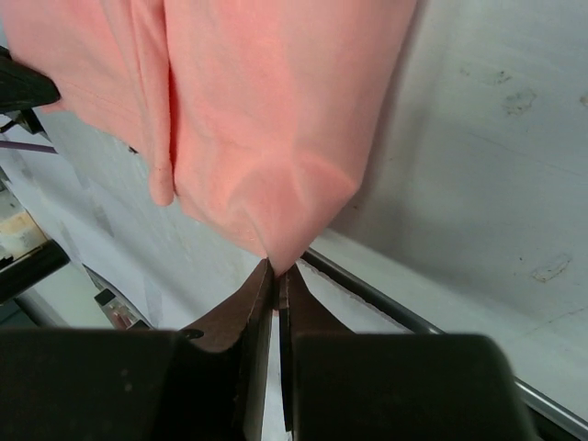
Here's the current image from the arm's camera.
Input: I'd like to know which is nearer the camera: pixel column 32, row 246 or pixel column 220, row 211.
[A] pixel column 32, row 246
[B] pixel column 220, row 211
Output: B
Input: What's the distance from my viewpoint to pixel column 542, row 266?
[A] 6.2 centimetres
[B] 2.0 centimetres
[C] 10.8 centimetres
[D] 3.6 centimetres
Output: C
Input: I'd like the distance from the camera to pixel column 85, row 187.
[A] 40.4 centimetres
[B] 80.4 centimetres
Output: A
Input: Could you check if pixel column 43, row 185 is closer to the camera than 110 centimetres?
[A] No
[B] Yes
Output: B
